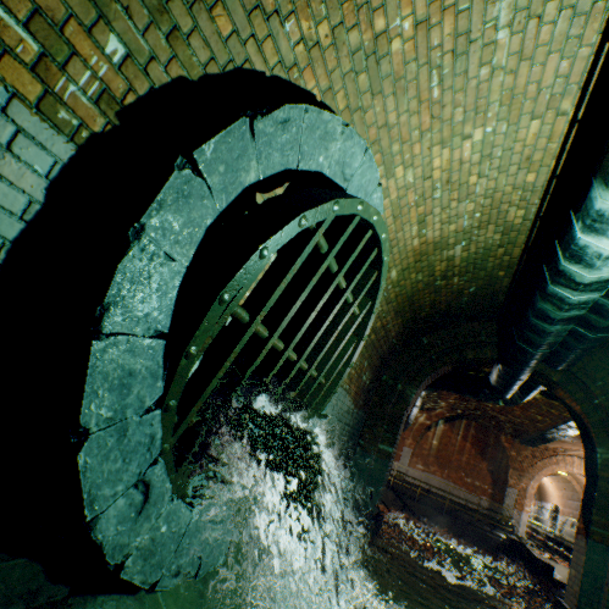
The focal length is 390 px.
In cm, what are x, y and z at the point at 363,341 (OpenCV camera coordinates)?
(59, 38, 403)

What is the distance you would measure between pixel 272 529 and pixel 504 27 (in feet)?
16.5

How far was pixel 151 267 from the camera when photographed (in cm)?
168

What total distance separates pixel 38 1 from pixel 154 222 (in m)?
0.80

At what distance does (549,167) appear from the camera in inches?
158

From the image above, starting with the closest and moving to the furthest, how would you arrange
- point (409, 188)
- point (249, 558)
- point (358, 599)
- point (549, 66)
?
point (549, 66) → point (249, 558) → point (409, 188) → point (358, 599)

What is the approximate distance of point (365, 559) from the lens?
5845 millimetres

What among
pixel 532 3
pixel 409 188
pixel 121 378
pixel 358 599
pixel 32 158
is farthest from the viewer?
pixel 358 599

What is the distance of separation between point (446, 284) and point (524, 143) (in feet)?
9.27

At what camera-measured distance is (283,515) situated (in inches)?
181

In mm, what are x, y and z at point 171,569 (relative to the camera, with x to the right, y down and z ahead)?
(-831, 1647, 2349)

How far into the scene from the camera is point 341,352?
158 inches

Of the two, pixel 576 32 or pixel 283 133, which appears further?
pixel 576 32

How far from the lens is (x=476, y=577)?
16593mm

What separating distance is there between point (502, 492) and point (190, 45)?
74.7ft

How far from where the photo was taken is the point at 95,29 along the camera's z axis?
1.49m

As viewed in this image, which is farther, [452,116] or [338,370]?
[338,370]

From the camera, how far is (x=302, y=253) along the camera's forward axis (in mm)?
2437

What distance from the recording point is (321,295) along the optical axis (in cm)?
296

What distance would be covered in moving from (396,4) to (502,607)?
901 centimetres

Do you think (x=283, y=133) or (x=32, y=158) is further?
(x=283, y=133)

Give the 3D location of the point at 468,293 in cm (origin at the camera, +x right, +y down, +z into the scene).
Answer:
(274, -17, 675)

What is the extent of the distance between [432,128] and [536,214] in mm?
2064
